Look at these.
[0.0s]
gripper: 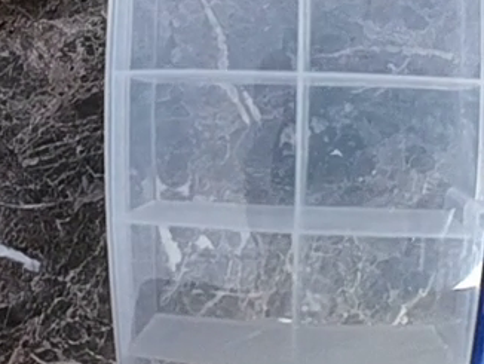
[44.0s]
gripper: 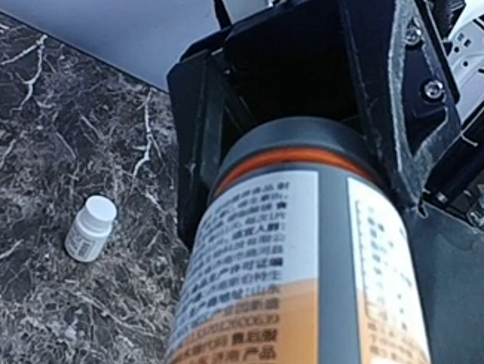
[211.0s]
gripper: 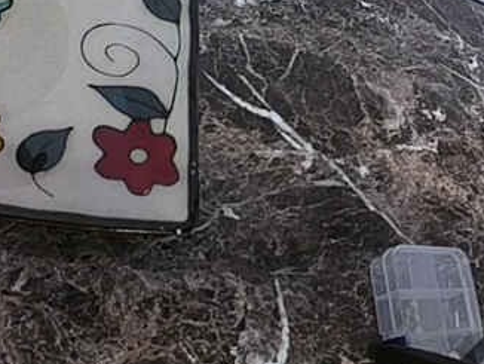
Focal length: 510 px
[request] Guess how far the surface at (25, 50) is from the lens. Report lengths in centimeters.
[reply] 23.5 centimetres
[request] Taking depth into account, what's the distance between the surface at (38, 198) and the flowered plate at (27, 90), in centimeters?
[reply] 5.9 centimetres
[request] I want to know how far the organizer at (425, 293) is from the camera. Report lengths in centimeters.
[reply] 28.4 centimetres
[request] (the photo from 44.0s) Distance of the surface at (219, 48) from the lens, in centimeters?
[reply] 19.4 centimetres
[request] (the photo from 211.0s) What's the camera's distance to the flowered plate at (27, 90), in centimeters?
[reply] 22.7 centimetres
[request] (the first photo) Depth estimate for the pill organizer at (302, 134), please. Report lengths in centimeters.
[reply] 8.2 centimetres
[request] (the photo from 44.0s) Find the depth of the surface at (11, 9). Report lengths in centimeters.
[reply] 71.9 centimetres
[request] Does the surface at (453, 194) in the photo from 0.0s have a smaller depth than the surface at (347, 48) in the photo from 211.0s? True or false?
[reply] true
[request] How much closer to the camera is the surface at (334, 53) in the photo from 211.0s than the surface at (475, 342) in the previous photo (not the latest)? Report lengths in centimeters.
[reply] 33.2 centimetres
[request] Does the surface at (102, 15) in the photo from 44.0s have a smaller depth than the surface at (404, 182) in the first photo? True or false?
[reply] false
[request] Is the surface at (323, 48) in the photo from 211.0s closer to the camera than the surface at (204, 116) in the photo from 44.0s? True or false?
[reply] false
